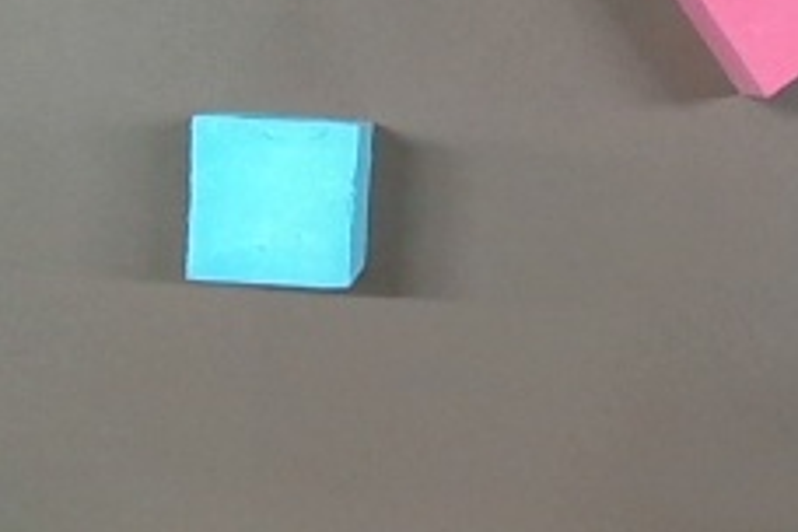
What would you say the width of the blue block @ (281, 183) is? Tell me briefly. The estimated width of the blue block @ (281, 183) is 65 mm.
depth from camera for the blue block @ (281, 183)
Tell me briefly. Looking through the camera, the blue block @ (281, 183) is about 492 mm away.
